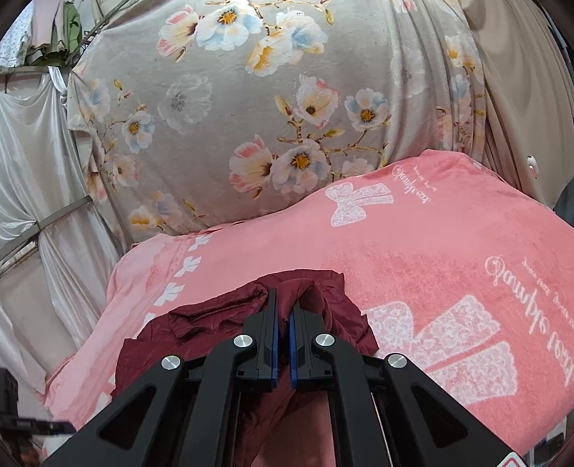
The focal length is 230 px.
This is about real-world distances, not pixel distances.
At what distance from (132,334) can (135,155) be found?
0.67 metres

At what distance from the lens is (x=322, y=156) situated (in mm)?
829

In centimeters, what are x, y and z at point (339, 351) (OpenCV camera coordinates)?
(1.9, 4.1, 7.2)

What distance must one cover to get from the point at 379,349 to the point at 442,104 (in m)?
0.88

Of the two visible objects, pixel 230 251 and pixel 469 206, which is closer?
pixel 469 206

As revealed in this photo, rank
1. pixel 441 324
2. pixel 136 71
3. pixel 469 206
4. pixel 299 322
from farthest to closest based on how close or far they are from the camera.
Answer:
pixel 136 71, pixel 469 206, pixel 441 324, pixel 299 322

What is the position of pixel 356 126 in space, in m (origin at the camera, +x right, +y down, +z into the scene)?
(0.255, -0.391, 0.757)

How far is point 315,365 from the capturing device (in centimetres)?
7.2

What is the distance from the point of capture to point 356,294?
0.40 metres

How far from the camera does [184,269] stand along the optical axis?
0.78m

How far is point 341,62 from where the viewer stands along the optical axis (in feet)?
2.05

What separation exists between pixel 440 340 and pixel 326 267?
0.30 meters

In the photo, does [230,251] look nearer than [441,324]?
No

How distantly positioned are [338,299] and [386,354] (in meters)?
0.12

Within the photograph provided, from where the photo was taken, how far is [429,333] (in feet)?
0.87

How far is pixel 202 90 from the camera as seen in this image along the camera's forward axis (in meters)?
0.63

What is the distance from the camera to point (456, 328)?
0.25 m

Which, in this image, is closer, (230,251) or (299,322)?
(299,322)

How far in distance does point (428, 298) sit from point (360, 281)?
142 mm

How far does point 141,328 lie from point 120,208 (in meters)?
0.61

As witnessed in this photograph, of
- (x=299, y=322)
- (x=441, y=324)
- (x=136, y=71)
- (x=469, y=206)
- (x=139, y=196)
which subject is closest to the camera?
(x=299, y=322)

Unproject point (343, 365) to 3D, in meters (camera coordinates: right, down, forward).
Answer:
(0.019, 0.043, 0.065)

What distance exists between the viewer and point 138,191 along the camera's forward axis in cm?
84.2
